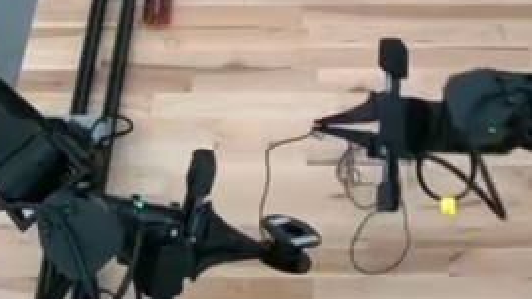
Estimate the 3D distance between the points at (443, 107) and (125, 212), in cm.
33.4
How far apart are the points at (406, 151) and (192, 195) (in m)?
0.211
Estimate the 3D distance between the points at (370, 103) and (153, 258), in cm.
26.0
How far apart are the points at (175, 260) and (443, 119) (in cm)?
29.4
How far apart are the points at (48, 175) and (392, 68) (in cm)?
35.3
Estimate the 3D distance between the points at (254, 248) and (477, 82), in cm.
29.5
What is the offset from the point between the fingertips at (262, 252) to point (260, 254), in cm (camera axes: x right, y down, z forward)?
-0.1, 0.0, -0.6
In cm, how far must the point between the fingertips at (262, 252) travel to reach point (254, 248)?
1.5
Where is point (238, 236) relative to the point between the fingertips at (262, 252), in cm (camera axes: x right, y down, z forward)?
-2.4, -2.0, -1.0
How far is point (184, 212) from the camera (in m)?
0.640
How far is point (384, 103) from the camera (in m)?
0.618
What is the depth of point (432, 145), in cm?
64.7
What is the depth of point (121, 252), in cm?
61.1
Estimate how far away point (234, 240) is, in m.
0.654
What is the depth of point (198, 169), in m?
0.610
